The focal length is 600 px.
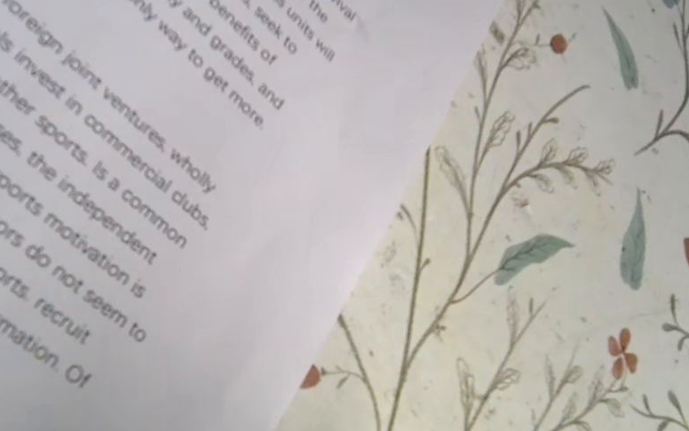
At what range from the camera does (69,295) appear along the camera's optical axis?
0.103 m

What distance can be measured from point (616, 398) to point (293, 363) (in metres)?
0.112

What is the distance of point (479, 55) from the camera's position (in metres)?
0.181

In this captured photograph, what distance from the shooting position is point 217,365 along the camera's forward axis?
0.116 metres

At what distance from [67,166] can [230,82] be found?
4.0 cm

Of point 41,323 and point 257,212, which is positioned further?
point 257,212

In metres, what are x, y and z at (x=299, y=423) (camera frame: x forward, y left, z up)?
(0.123, 0.010, -0.042)

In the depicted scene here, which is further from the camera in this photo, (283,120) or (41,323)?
(283,120)

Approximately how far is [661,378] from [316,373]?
0.130 m

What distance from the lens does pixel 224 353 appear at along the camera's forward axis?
0.117 metres

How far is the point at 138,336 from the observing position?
108 mm

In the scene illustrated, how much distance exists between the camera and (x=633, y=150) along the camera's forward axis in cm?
21.6

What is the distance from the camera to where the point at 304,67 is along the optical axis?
14.6cm

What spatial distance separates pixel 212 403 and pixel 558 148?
130mm

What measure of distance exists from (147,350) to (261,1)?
0.256ft

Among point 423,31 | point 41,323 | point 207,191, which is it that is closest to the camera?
point 41,323

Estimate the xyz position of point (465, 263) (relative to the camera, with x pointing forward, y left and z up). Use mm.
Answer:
(161, -31, -13)

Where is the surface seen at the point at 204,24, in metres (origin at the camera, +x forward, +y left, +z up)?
(0.133, 0.030, 0.036)

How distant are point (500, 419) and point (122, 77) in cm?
11.8

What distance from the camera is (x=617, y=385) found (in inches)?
7.32

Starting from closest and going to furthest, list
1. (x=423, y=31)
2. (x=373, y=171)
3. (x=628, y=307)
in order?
(x=373, y=171) < (x=423, y=31) < (x=628, y=307)

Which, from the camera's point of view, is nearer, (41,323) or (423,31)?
(41,323)

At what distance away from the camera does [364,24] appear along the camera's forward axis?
0.523 feet
